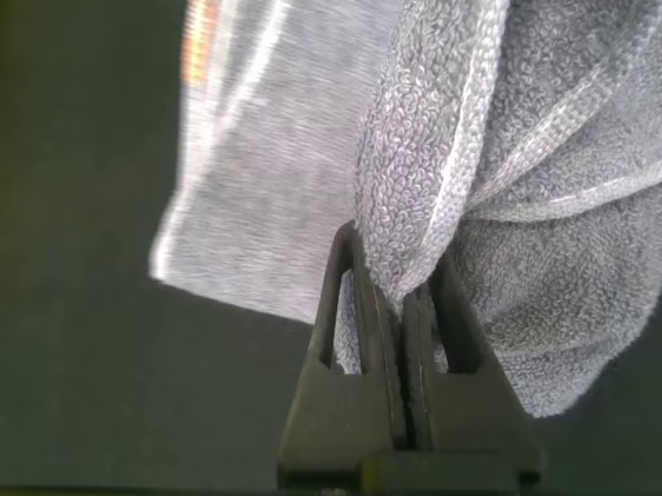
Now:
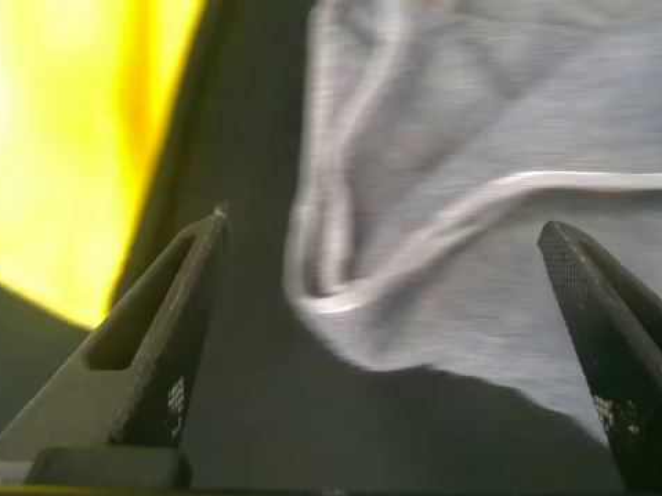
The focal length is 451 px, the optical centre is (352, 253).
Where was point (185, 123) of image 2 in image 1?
out of view
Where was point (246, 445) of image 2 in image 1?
[119, 446]
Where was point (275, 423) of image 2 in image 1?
[152, 418]
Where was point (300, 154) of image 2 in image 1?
[152, 90]
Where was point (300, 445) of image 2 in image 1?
[184, 439]
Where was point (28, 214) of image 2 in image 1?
out of view
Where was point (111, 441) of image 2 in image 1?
on the gripper
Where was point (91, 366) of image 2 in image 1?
on the gripper
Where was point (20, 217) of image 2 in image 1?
out of view
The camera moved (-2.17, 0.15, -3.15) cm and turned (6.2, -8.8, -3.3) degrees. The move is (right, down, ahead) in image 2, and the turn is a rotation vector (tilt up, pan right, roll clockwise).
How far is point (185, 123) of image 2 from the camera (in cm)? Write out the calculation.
Same point in image 1: out of view, so can't triangulate
Depth ~ 23.1 cm
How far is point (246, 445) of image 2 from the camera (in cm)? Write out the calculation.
Same point in image 1: (119, 446)
Lens distortion: small
Without the rotation = (119, 446) rotated by (-6.2, 8.8, 3.3) degrees = (180, 479)
Shift in x = 180 - 246 = -66 px
Pixels from centre = 180 - 352 = -172 px
Depth = (focal length * move right - pixels from centre * move ahead) / shift = (451 * (-2.17) - (-172) * (-3.15)) / (-66) = (-978.67 - 541.8) / (-66) = -1520.47 / (-66) = 23.0 cm
